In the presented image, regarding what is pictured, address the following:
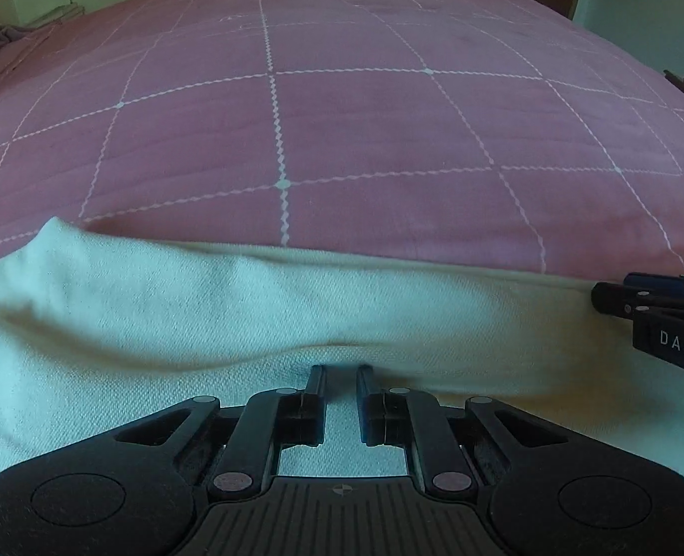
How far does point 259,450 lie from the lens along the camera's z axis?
0.233ft

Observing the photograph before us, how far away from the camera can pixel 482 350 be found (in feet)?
0.526

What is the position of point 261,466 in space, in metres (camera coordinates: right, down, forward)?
(-0.016, 0.036, 0.065)

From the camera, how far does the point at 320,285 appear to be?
0.170m

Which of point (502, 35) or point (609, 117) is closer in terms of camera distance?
point (609, 117)

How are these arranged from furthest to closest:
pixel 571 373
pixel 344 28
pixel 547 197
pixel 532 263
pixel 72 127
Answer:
pixel 344 28 > pixel 72 127 > pixel 547 197 > pixel 532 263 > pixel 571 373

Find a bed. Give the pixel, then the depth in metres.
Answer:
[393, 128], 0.273 metres

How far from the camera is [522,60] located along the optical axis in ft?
1.250

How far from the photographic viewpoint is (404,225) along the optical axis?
22.0cm

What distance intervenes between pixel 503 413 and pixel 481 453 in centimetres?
1.4

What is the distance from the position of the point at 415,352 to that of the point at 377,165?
14.2 cm

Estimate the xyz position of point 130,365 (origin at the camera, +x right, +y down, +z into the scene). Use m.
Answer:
(-0.099, 0.040, 0.154)

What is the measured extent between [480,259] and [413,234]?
42 mm

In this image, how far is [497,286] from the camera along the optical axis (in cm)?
17.8

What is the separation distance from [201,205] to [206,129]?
86 millimetres

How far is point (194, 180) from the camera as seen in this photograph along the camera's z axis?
23.8 centimetres

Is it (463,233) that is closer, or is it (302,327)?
(302,327)

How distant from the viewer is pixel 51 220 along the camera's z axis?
0.184m
